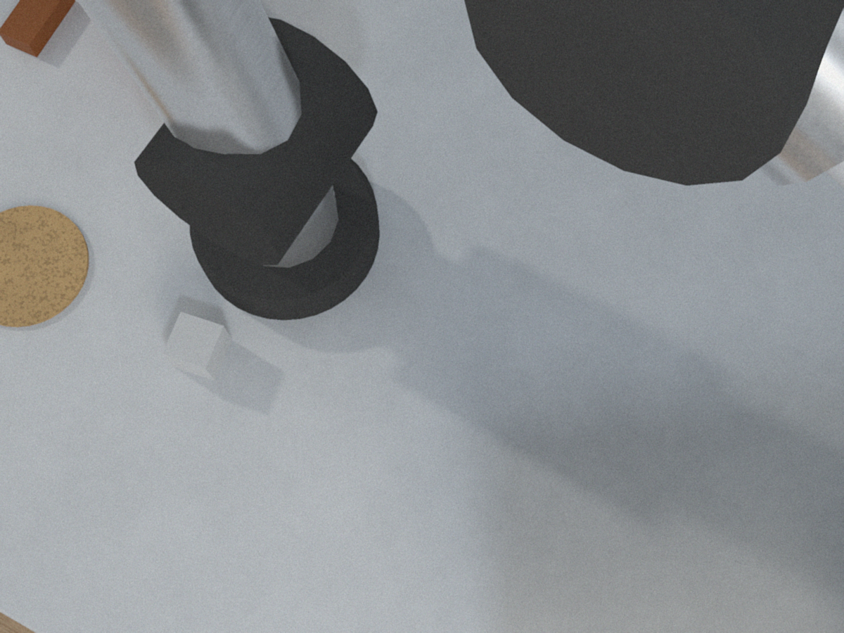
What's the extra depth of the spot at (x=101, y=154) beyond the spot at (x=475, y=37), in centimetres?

About 46.0 centimetres.

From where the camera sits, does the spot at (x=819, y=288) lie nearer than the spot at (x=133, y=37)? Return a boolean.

False

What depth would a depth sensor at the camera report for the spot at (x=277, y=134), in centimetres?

About 57.1 centimetres.

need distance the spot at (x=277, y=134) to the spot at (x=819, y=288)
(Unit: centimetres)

About 40.8 centimetres.

